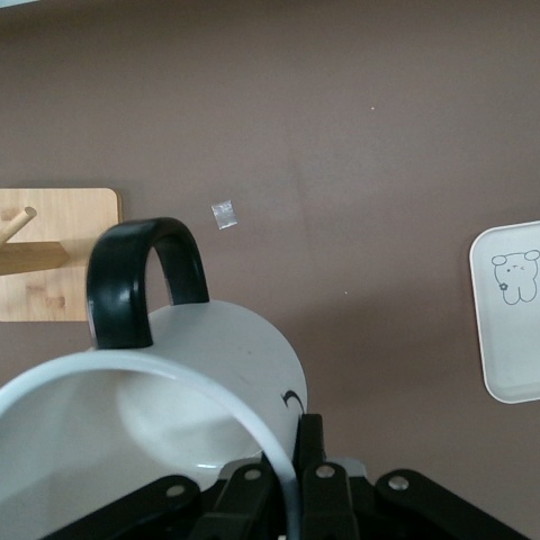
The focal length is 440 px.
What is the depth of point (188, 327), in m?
0.137
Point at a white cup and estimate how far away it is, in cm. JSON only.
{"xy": [99, 422], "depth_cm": 16.5}
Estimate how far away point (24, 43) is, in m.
0.505
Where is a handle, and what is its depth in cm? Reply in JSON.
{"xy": [118, 258], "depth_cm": 11.6}
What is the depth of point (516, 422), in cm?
54.9
